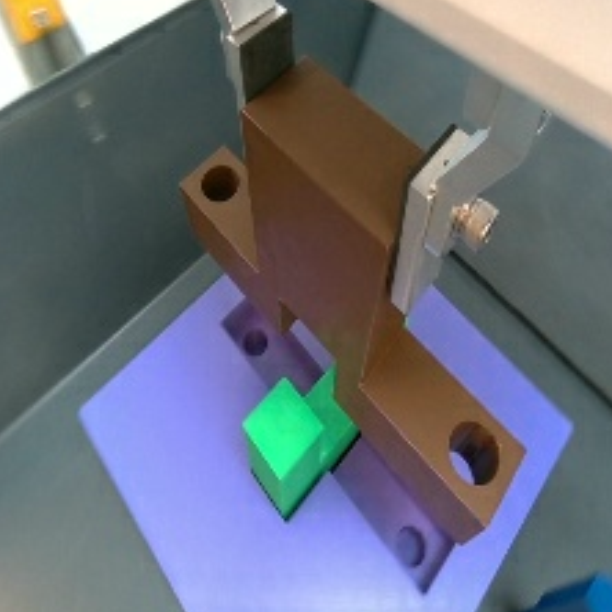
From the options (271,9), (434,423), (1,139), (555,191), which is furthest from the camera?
(555,191)

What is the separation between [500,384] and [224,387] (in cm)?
18.7

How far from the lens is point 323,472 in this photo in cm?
27.7

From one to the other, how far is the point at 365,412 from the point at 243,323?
158 mm

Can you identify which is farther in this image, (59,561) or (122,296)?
(122,296)

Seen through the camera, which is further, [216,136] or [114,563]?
[216,136]

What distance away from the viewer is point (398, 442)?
0.574ft

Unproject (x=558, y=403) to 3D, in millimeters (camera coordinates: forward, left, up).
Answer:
(346, -205, -60)

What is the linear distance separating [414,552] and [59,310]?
0.928ft

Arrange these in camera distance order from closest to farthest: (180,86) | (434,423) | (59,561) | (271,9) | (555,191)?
(271,9) → (434,423) → (59,561) → (180,86) → (555,191)

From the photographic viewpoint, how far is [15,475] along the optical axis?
0.311 m

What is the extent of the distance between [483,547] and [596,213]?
222mm

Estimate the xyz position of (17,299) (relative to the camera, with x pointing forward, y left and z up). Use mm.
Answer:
(297, 199, 4)

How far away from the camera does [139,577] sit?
0.287 metres

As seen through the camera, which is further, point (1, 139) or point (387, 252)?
point (1, 139)

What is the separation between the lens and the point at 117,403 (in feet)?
0.919

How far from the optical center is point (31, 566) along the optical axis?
0.944 ft

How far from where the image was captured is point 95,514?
302 millimetres

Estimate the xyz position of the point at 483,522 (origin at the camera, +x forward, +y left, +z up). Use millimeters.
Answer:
(156, -65, -59)

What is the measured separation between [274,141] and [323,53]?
0.305 metres

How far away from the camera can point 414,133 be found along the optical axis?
40.8cm

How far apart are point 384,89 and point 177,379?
28.8 cm

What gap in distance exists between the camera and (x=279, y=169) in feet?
0.455
